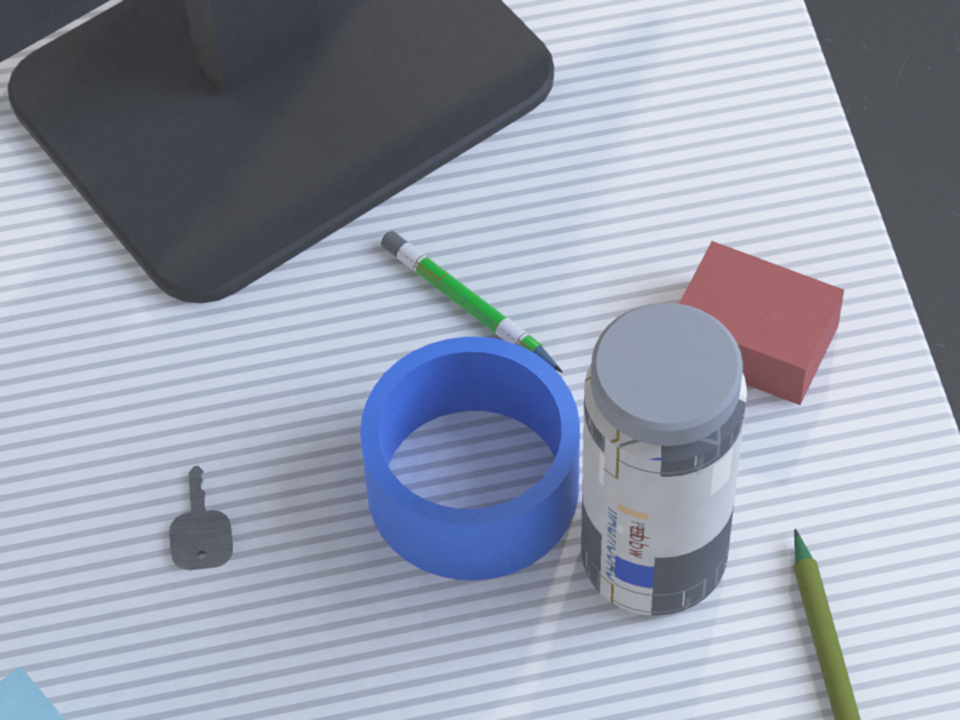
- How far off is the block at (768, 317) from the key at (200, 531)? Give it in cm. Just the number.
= 26.1
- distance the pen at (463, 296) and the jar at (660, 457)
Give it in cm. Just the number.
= 21.5
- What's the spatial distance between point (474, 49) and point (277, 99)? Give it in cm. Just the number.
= 9.6
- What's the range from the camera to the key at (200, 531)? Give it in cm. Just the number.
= 115.7
